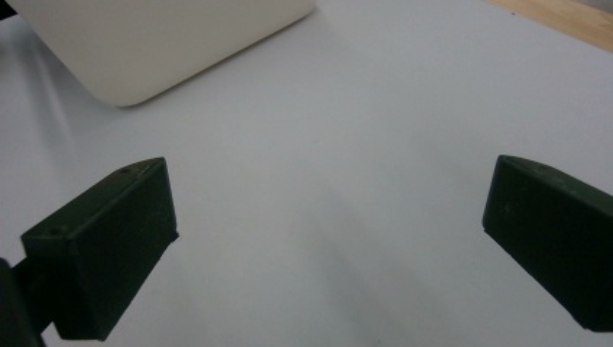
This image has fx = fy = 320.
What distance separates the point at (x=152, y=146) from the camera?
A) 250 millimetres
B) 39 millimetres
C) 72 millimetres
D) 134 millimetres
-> A
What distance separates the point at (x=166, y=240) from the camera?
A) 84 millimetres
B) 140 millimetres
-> A
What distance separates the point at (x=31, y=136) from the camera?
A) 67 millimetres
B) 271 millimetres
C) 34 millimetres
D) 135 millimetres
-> B
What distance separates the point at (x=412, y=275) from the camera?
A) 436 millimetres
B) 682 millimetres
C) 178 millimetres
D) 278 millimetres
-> C
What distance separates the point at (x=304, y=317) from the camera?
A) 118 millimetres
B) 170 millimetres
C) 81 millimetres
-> B
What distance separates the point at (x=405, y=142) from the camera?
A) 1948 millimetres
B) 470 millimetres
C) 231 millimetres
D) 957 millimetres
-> C
